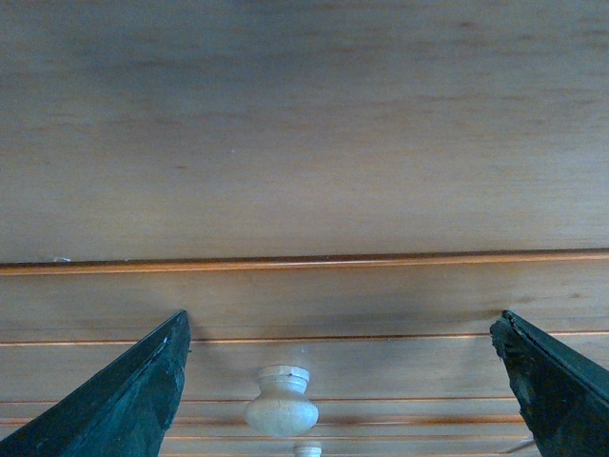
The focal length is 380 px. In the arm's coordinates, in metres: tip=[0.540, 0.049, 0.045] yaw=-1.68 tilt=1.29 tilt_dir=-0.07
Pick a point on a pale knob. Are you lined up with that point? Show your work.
Pale knob: pixel (283, 405)
Where the gripper would land if it went straight down: (334, 318)
Offset right in the picture ≈ -0.018 m
Offset up in the picture ≈ -0.009 m
Picture right, in the arm's axes = (cos(yaw), sin(yaw)) = (cos(-1.68), sin(-1.68)) = (-0.109, -0.994)
Picture up, in the arm's axes = (-sin(yaw), cos(yaw)) = (0.994, -0.109)
Move = offset right × picture right + offset up × picture up = -0.018 × (-0.109, -0.994) + (-0.009) × (0.994, -0.109) = (-0.007, 0.019) m
Goal = tip + move = (0.540, 0.049) + (-0.007, 0.019) = (0.533, 0.068) m
Distance to move = √((-0.007)² + 0.019²) = 0.02025 m
Lined up (within 0.02 m)? 0.02025 ≥ 0.02, so no
